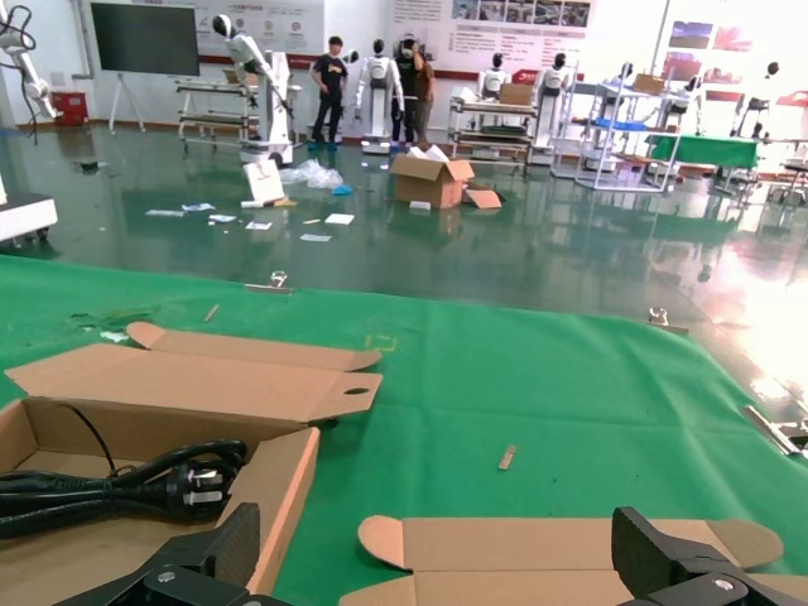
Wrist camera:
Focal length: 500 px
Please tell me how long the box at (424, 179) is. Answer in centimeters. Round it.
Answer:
It's 57 centimeters long.
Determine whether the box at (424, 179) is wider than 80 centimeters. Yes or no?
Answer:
No
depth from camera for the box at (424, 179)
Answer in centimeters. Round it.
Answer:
I'd estimate 409 centimeters.
